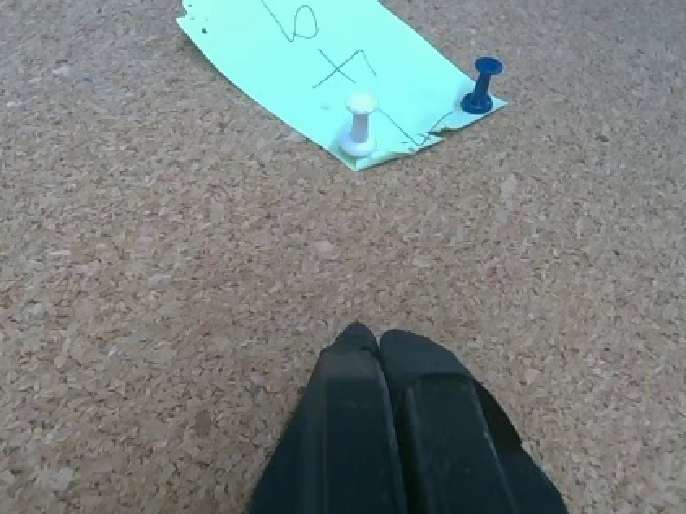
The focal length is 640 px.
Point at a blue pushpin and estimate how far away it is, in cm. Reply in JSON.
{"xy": [481, 85], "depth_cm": 15.5}
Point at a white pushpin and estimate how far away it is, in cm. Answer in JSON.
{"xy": [361, 126], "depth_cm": 13.6}
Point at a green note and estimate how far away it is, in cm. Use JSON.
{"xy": [327, 43], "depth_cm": 17.4}
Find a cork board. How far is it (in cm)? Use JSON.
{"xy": [52, 311], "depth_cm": 10.8}
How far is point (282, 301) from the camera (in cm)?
11.5
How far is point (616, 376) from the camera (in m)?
0.110
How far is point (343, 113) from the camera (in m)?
0.153
